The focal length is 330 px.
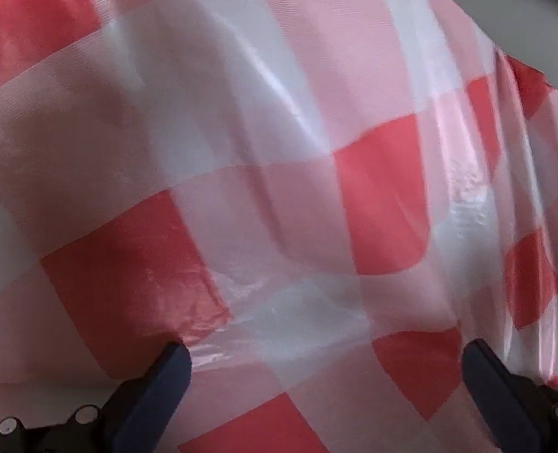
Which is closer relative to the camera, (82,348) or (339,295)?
(82,348)

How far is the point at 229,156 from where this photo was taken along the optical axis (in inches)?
3.78

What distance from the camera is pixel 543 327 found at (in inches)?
6.66

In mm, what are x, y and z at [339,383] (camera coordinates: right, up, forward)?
(27, -75, 143)

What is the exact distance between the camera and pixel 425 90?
0.12 m

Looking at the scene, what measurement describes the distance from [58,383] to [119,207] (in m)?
0.07

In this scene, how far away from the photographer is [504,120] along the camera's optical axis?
0.591ft

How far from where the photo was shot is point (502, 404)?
0.215 ft

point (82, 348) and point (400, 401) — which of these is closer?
point (82, 348)

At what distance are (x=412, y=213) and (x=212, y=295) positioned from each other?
0.08 meters

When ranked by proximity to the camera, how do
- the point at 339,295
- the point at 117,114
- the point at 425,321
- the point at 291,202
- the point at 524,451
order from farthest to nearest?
the point at 425,321
the point at 339,295
the point at 291,202
the point at 117,114
the point at 524,451

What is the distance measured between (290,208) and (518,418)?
0.09 metres

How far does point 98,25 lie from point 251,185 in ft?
0.22

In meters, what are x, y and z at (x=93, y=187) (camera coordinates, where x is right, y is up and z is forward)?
(-0.057, 0.012, 0.089)

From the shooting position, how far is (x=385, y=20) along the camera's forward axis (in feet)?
0.33

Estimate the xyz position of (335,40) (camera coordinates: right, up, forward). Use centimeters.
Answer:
(1.6, 6.0, 9.2)

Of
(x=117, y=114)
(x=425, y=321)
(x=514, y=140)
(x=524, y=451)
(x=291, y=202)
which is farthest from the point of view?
(x=514, y=140)

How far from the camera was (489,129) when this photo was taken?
0.17 meters

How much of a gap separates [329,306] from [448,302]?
0.07m

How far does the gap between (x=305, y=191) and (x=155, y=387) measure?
0.08 m

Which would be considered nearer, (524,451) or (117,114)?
(524,451)

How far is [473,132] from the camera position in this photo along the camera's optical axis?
148 mm

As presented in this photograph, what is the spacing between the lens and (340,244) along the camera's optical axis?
0.384ft
